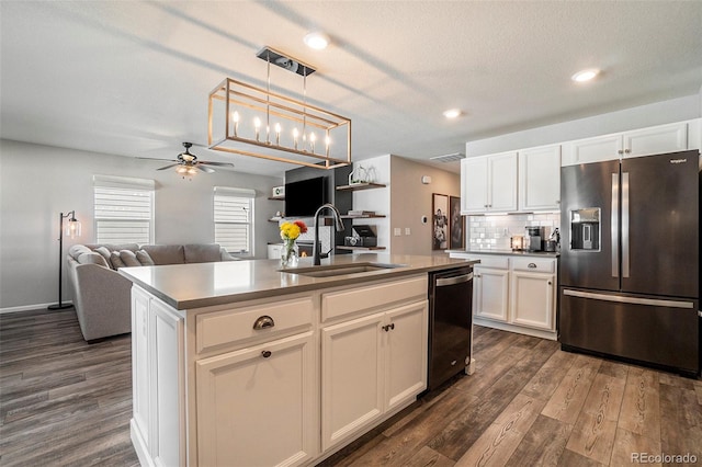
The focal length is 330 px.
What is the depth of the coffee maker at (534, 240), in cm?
388.1
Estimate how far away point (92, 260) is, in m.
3.52
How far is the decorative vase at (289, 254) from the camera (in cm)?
233.8
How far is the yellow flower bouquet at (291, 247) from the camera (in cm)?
230.5
